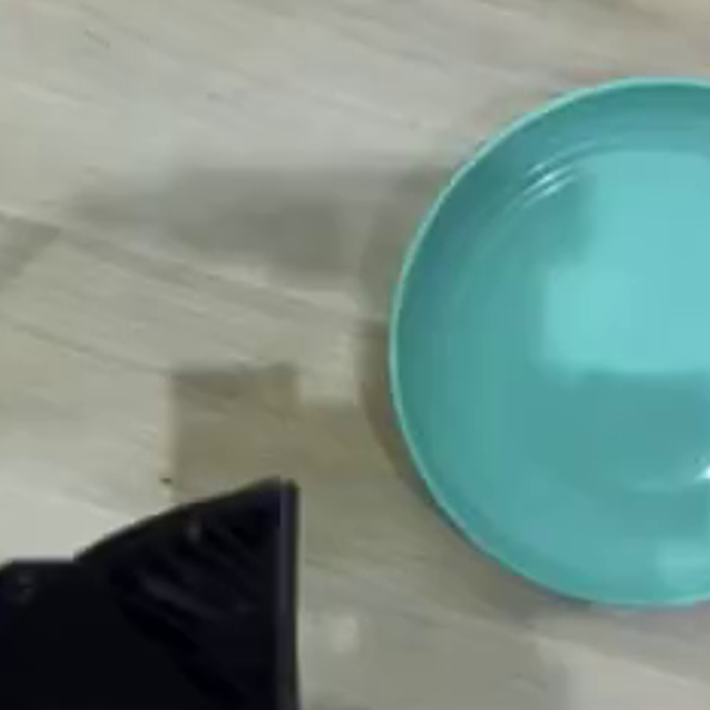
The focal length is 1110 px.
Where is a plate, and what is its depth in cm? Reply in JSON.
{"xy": [659, 315], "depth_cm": 39.0}
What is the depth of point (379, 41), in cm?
38.8
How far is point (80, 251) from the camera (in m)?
0.397
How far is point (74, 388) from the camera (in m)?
0.403
